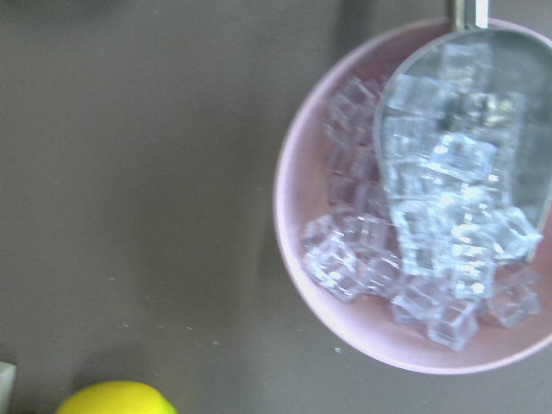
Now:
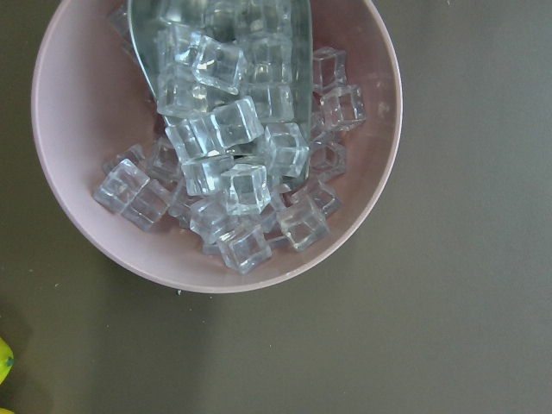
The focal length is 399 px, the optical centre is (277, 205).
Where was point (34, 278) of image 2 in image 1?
[192, 334]
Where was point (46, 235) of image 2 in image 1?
[206, 291]
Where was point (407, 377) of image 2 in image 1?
out of view
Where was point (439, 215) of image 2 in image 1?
out of view
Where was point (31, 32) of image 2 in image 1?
[198, 90]
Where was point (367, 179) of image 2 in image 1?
out of view
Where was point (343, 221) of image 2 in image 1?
out of view
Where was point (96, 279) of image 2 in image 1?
[254, 335]
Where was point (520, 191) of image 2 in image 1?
out of view
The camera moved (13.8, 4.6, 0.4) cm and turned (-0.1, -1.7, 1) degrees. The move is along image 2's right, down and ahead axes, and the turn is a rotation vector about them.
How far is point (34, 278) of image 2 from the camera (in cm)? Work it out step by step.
Match in image 1: (192, 334)
Lens distortion: small
With the camera's turn undone = (192, 334) rotated by (0.1, 1.7, -1) degrees = (207, 334)
Shift in x = 207 - 34 = 173 px
Pixels from centre = 207 - 277 = -70 px
Depth = (focal length * move right - pixels from centre * move ahead) / shift = (399 * 13.8 - (-70) * 0.4) / 173 = (5506.2 - (-28)) / 173 = 5534.2 / 173 = 32.0 cm
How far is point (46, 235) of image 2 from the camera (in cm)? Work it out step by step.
Match in image 1: (206, 291)
Lens distortion: small
With the camera's turn undone = (206, 291) rotated by (0.1, 1.7, -1) degrees = (220, 291)
Shift in x = 220 - 46 = 174 px
Pixels from centre = 220 - 277 = -57 px
Depth = (focal length * move right - pixels from centre * move ahead) / shift = (399 * 13.8 - (-57) * 0.4) / 174 = (5506.2 - (-22.8)) / 174 = 5529 / 174 = 31.8 cm
